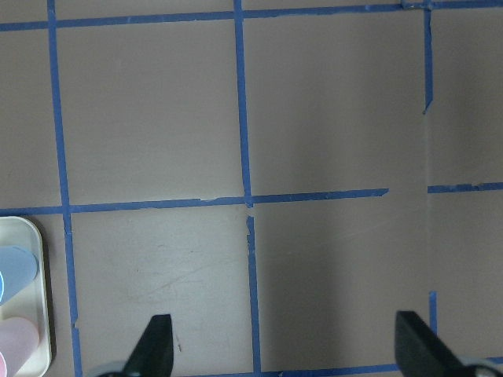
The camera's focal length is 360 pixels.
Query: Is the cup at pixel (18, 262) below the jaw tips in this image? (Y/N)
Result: N.
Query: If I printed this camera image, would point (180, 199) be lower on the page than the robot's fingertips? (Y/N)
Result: N.
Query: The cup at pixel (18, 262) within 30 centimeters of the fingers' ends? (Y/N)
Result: N.
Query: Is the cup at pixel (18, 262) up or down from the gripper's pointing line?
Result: Down.
